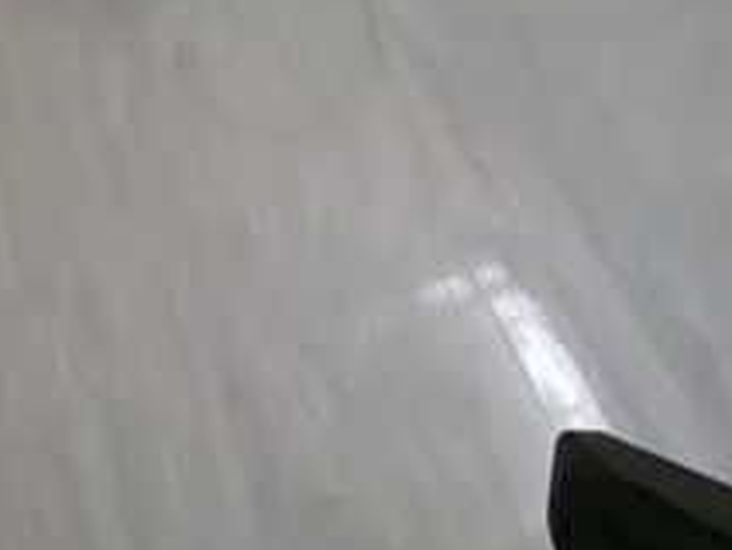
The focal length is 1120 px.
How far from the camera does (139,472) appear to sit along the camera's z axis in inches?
8.98

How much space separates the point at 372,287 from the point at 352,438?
0.03 m

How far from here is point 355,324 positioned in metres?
0.24

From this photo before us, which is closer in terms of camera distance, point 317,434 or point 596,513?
point 596,513

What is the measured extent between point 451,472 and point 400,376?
0.02 meters

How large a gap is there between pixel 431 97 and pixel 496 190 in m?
0.03

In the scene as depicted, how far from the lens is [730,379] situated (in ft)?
0.77

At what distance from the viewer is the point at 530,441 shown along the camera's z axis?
231mm

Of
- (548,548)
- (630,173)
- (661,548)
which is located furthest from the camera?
(630,173)

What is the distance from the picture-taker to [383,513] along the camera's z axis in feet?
0.74

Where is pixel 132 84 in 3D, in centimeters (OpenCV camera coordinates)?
(-5.5, -4.5, 25.6)

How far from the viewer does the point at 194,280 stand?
24.1 cm

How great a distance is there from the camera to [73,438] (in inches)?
9.05

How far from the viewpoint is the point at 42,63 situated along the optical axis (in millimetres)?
258

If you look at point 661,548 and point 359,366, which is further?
point 359,366

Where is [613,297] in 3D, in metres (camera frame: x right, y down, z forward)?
(0.049, 0.005, 0.241)

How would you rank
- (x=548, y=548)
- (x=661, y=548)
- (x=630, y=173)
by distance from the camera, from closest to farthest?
(x=661, y=548) → (x=548, y=548) → (x=630, y=173)

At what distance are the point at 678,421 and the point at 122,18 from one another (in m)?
0.15

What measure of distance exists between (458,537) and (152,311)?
78mm

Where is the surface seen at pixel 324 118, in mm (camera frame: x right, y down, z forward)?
(-10, -35, 253)

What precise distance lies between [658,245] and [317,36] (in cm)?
8.7

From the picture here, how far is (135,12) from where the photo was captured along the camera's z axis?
0.858 ft

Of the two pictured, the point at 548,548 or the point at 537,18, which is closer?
the point at 548,548
